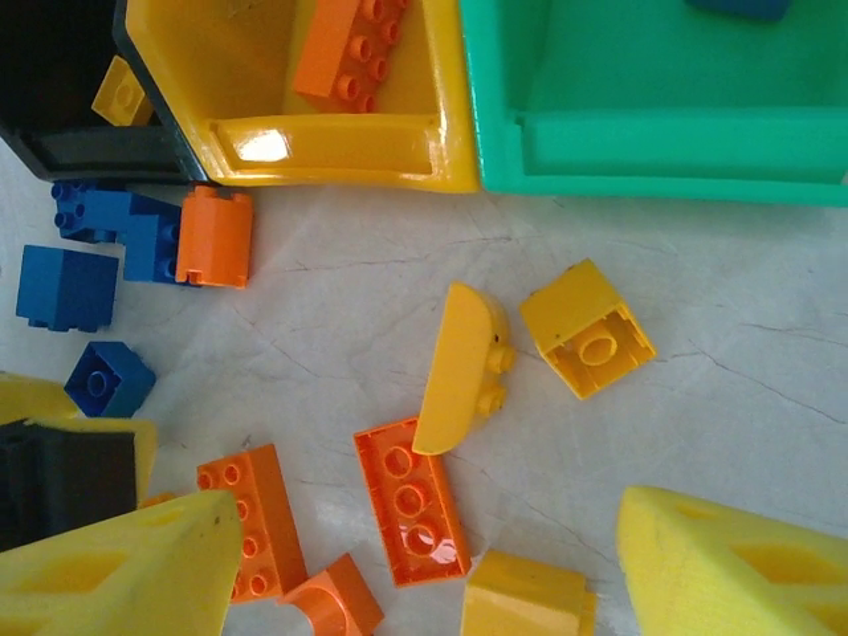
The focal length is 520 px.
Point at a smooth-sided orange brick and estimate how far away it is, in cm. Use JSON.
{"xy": [212, 235], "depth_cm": 23.1}
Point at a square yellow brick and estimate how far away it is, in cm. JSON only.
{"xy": [587, 329], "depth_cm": 17.7}
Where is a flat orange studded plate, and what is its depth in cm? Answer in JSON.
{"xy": [412, 501], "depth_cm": 21.2}
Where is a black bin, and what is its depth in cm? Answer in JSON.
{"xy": [53, 80], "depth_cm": 26.2}
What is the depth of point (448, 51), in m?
0.150
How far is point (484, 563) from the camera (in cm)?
19.5
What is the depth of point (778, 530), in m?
0.072
